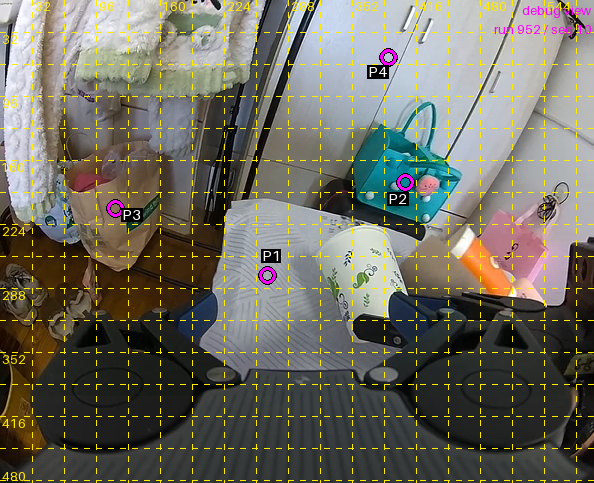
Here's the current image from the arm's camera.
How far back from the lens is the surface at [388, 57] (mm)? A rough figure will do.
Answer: The depth is 687 mm.
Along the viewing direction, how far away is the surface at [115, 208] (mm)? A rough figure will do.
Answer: 656 mm, roughly.
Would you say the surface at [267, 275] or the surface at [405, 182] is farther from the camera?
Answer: The surface at [405, 182] is the farther one.
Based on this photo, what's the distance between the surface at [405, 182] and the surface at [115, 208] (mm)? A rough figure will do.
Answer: Looks like 829 mm.
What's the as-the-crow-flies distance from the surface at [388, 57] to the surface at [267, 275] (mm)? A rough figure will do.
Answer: Around 760 mm.
